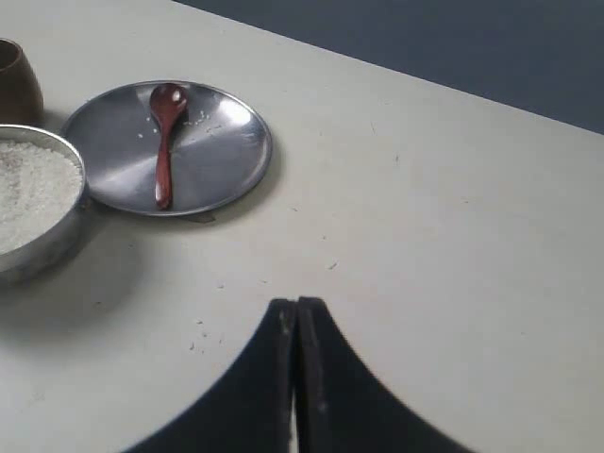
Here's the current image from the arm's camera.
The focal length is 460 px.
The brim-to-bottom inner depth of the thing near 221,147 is 1.4 cm.
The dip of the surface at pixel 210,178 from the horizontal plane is 4 degrees.
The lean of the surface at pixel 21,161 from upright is 71 degrees.
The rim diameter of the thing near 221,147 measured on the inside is 18.2 cm.
